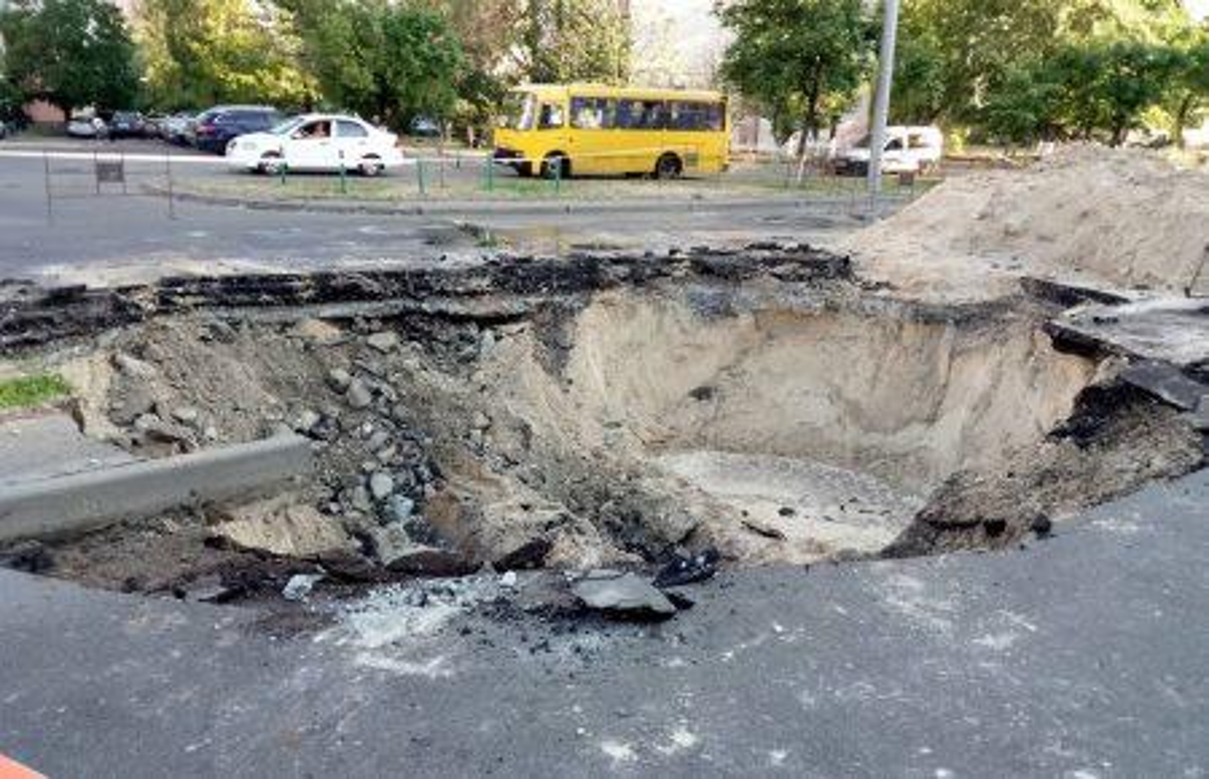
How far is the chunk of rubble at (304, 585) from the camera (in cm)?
549.2
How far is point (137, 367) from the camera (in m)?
9.062
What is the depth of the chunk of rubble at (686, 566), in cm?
565.0
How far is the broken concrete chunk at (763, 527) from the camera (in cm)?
970.3
